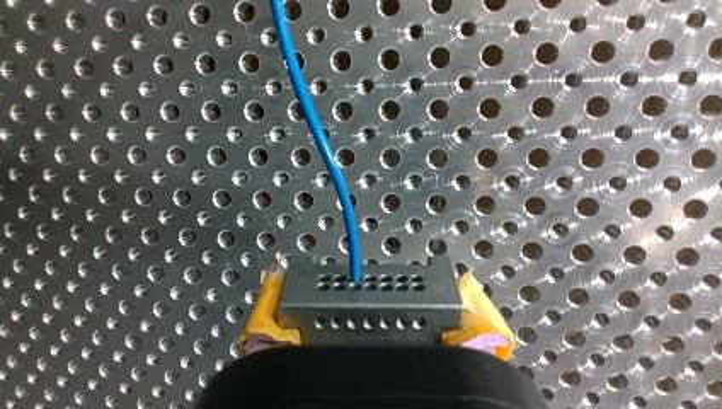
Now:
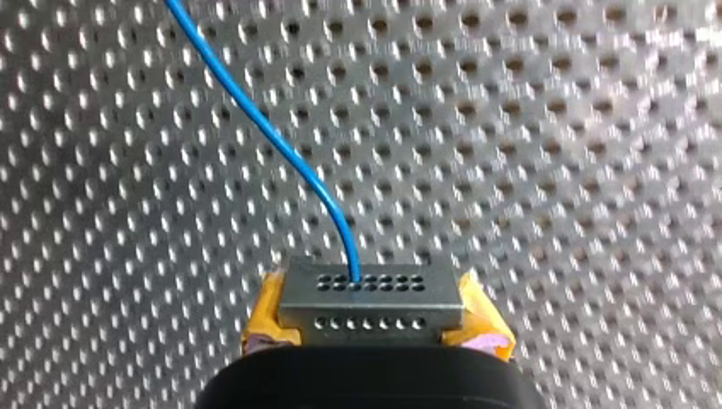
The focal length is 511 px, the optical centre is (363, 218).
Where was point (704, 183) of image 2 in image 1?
out of view
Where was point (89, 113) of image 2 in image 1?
[286, 239]
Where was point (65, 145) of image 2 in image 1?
[251, 271]
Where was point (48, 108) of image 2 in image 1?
[240, 231]
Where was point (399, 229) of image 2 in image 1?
[634, 389]
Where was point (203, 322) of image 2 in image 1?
out of view
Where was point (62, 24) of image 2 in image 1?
[274, 147]
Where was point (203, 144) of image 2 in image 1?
hidden
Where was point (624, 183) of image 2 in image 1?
out of view
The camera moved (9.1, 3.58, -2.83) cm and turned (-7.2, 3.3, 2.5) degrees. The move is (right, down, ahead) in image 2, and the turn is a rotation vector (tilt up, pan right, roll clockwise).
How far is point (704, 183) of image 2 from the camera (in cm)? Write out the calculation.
Match in image 1: out of view, so can't triangulate
Depth by eye: about 24.2 cm
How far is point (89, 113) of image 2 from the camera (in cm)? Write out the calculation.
Match in image 1: (286, 239)
Lens distortion: small
Without the rotation = (286, 239) rotated by (7.2, -3.3, -2.5) degrees = (255, 179)
Disparity in x = 255 - 89 = 166 px
Pixels from centre = 255 - 363 = -108 px
Depth = (focal length * move right - pixels from centre * move ahead) / disparity = (511 * 9.1 - (-108) * (-2.83)) / 166 = (4650.1 - 305.64) / 166 = 4344.46 / 166 = 26.2 cm
